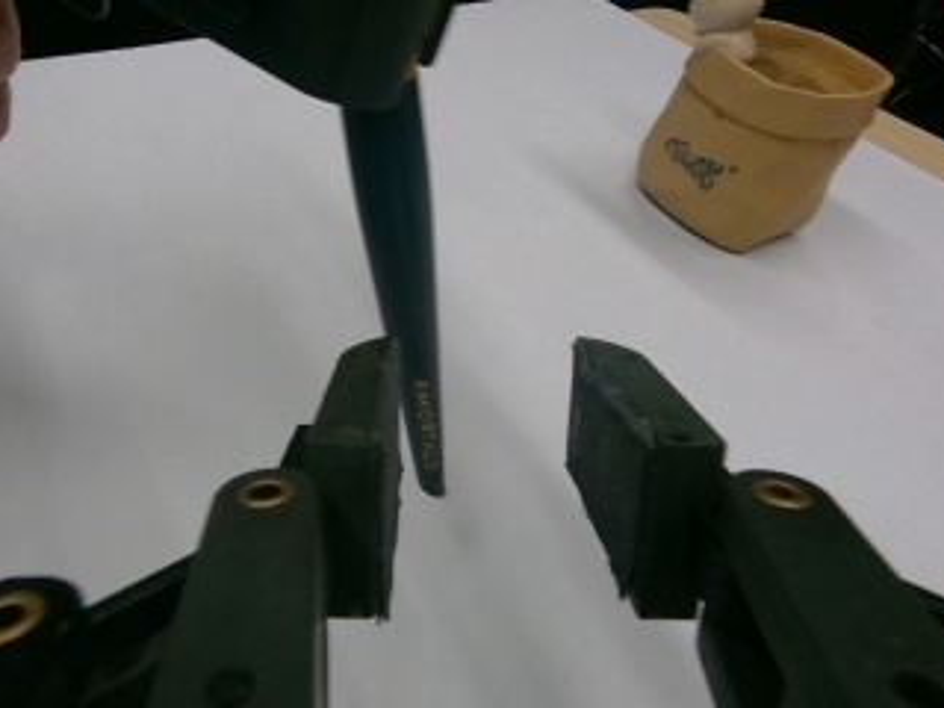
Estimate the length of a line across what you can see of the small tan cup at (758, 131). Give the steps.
True size ≈ 7.3 cm
Edge pixels: (680, 84), (829, 174)
Apparent size = sqrt((829 - 680)^2 + (174 - 84)^2) = 174 px
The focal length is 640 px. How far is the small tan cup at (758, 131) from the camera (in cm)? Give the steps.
Distance from the camera = focal length * true size / apparent size = 640 * 7.3 / 174 = 26.9 cm
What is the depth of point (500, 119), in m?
0.370
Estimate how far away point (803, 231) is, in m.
0.310
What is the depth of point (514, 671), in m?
0.165
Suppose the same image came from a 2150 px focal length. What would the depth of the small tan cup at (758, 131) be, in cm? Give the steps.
Distance from the camera = focal length * true size / apparent size = 2150 * 7.3 / 174 = 90.2 cm
